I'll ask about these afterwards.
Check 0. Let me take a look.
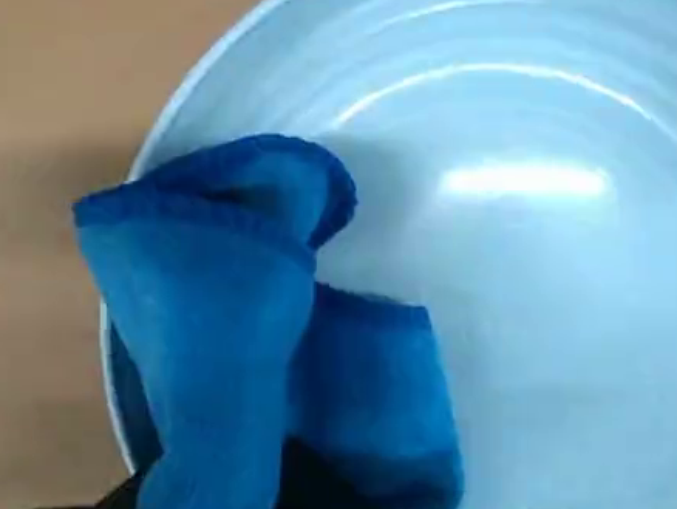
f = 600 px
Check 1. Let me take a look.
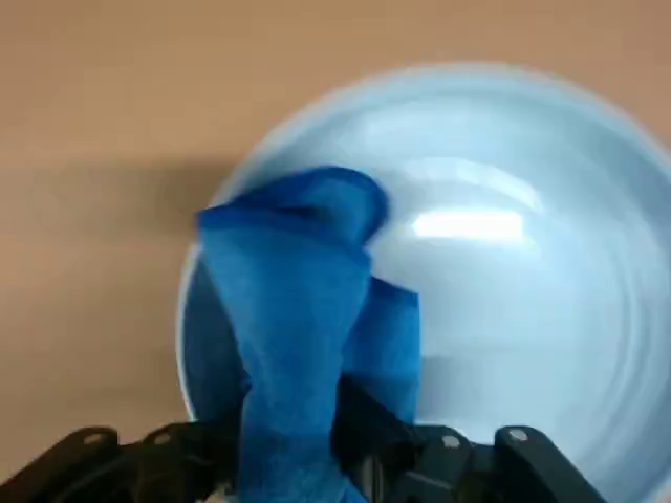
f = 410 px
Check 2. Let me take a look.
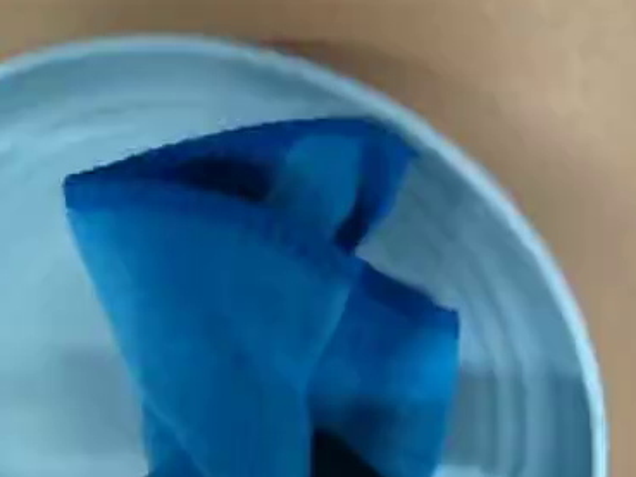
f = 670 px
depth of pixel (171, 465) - 10.6 centimetres
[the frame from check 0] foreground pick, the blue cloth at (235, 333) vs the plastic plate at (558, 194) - the blue cloth
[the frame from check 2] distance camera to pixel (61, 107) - 14.8 centimetres
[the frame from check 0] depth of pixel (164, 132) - 13.6 centimetres
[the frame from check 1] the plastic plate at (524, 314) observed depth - 16.4 centimetres
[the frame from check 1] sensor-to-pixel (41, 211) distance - 16.7 centimetres
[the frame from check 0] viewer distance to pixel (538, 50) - 15.1 centimetres
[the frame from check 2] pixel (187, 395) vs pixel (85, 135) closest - pixel (187, 395)
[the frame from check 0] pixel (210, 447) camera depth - 10.4 centimetres
